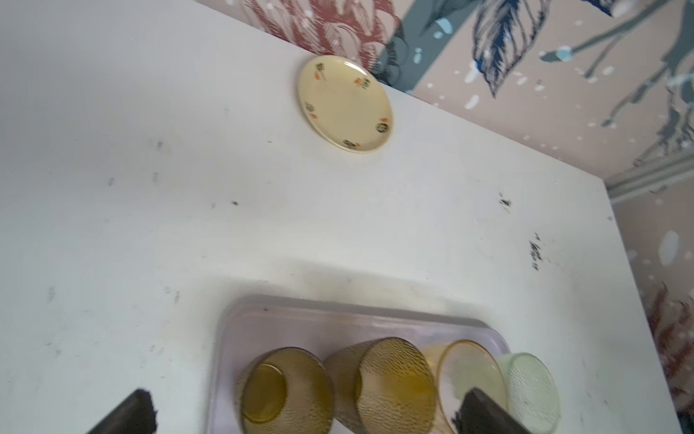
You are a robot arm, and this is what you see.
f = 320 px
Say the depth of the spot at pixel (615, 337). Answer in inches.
24.0 inches from the camera.
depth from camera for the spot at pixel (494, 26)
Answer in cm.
Maybe 49.3 centimeters.
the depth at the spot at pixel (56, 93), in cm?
Roughly 28.6 centimeters from the viewpoint.
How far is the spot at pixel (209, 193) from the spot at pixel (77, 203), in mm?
Straight line: 120 millimeters.
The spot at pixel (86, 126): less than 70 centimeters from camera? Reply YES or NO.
YES
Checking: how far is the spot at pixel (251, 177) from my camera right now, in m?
Estimated at 0.364 meters.
